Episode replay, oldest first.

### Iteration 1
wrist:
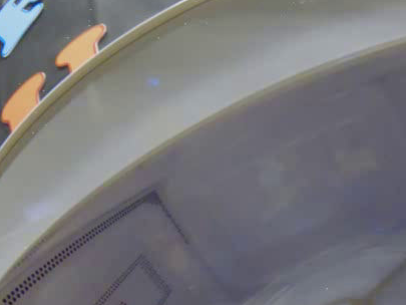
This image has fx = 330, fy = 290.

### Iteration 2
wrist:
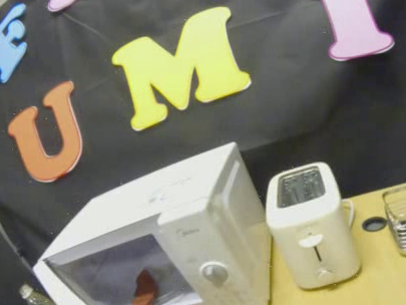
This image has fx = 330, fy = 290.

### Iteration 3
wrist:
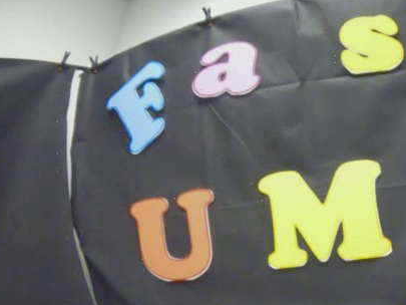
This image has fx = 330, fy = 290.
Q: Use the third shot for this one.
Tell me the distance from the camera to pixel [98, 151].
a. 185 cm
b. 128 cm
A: b
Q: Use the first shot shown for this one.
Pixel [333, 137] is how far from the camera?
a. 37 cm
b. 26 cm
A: a
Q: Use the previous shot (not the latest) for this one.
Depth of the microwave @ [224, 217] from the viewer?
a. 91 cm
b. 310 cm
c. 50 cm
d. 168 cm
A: c
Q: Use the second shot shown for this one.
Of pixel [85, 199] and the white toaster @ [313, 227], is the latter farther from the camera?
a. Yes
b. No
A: b
